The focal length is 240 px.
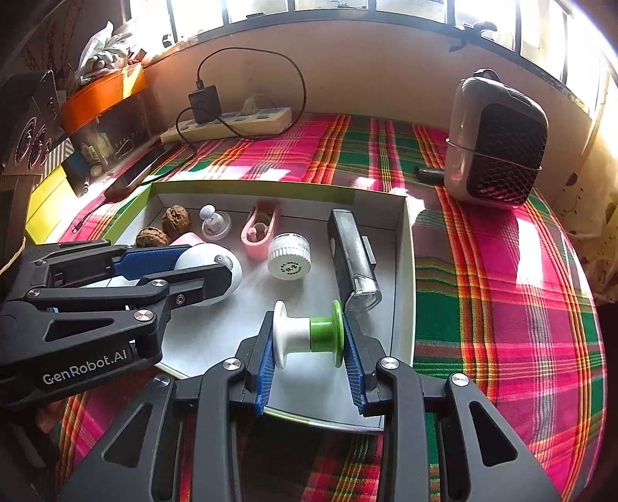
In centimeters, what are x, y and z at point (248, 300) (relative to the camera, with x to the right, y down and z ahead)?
(-3.8, 2.7, 15.0)

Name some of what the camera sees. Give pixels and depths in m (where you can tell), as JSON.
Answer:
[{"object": "panda toy", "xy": [199, 256], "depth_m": 0.136}, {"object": "grey heater", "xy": [493, 143], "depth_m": 0.140}, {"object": "plaid cloth", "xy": [483, 269], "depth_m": 0.153}, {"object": "box", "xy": [404, 247]}]

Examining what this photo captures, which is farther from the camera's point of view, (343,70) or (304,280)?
(343,70)

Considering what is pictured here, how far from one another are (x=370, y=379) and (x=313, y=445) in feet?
0.20

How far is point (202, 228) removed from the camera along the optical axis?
0.588 ft

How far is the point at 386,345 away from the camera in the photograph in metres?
0.12

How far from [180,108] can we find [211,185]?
440mm

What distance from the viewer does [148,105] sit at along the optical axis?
0.40 metres

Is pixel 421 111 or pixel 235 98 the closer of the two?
pixel 421 111

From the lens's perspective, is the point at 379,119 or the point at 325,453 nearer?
the point at 325,453

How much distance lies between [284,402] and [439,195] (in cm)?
23.1

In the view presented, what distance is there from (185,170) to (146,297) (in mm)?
266

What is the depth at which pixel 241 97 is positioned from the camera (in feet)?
1.29

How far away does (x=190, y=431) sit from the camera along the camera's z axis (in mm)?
96

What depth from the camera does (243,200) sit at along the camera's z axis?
193mm

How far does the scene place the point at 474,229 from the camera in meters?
0.18

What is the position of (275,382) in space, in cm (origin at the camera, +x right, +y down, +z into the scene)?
(-1.7, 6.7, 11.6)

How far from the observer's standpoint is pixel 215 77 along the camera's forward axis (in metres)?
0.36
